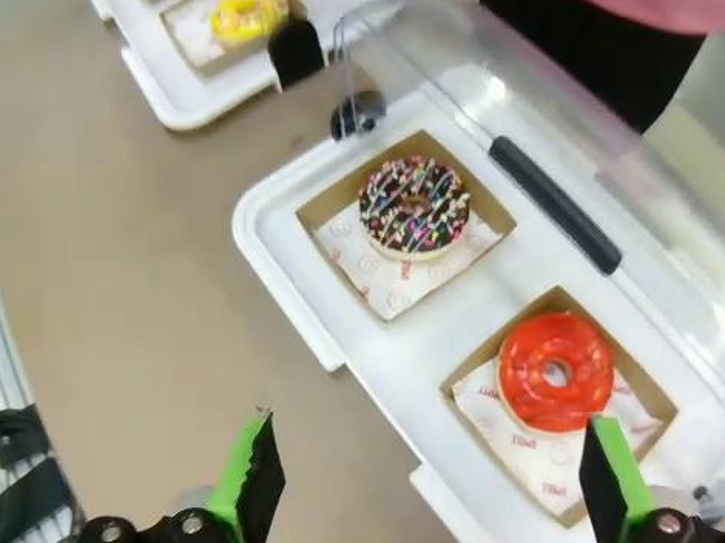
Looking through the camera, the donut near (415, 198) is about 46.0 cm away.
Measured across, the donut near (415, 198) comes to 8.9 cm.
